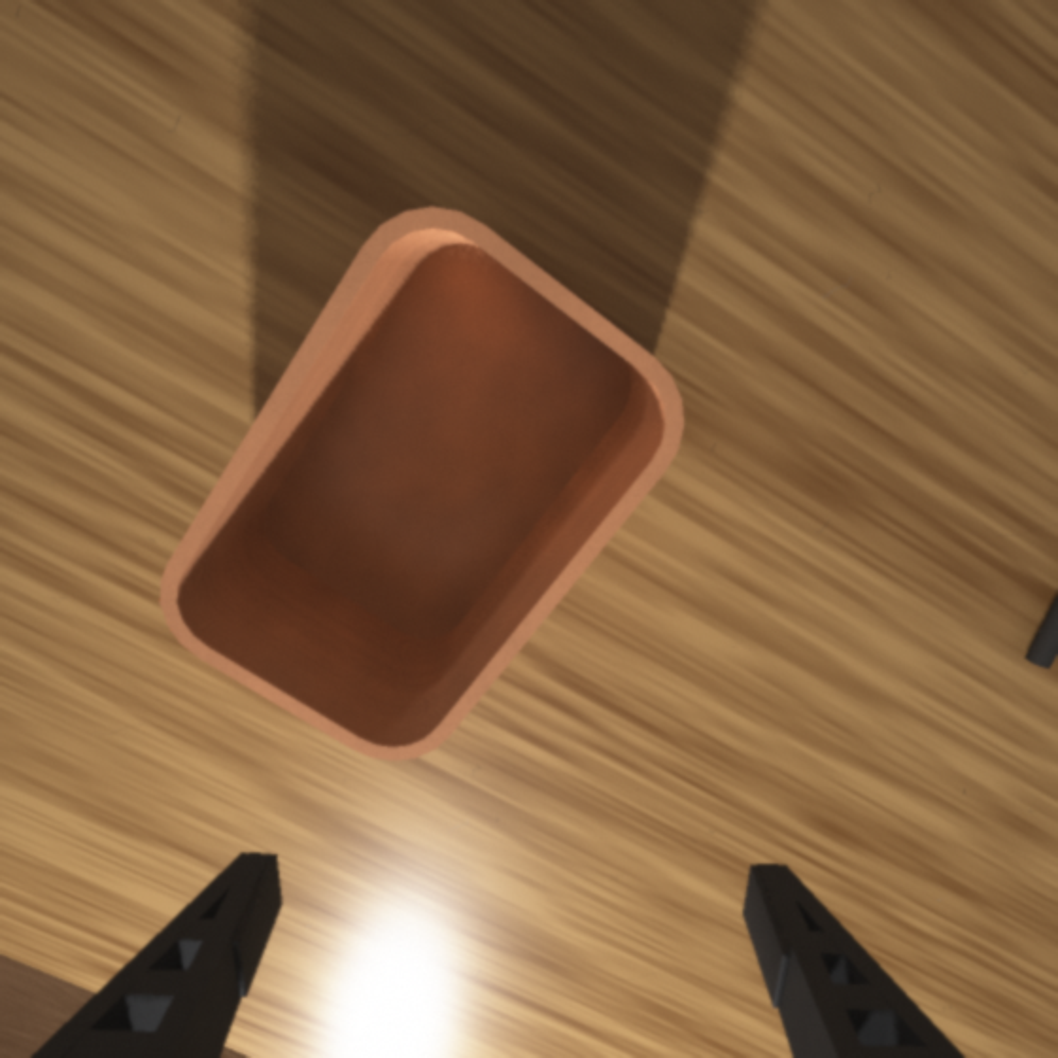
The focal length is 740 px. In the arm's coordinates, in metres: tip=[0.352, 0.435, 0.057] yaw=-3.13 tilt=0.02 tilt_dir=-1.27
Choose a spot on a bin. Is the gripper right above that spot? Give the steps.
Bin: pixel (420, 488)
Spot straight below the gripper: (523, 608)
Offset right in the picture: about -0.027 m
Offset up in the picture: about 0.033 m
Picture right, in the arm's axes = (cos(yaw), sin(yaw)) = (cos(-3.13), sin(-3.13)) = (-1.000, -0.012)
Picture up, in the arm's axes = (-sin(yaw), cos(yaw)) = (0.012, -1.000)
Move = offset right * picture right + offset up * picture up = -0.027 * (-1.000, -0.012) + 0.033 * (0.012, -1.000) = (0.027, -0.033) m
Goal = tip + move = (0.352, 0.435) + (0.027, -0.033) = (0.379, 0.402) m
Length of the move = sqrt(0.027^2 + (-0.033)^2) = 0.043 m
Lined up (within 0.02 m)? 0.043 >= 0.02, so no
